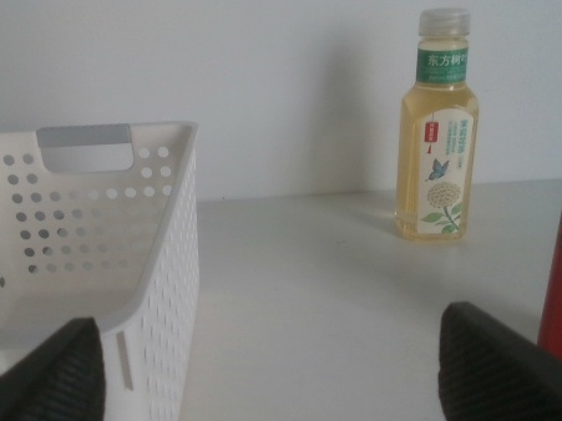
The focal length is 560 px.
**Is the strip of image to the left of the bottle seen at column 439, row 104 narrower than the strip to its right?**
no

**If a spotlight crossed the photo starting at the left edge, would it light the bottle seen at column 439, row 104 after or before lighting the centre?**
after

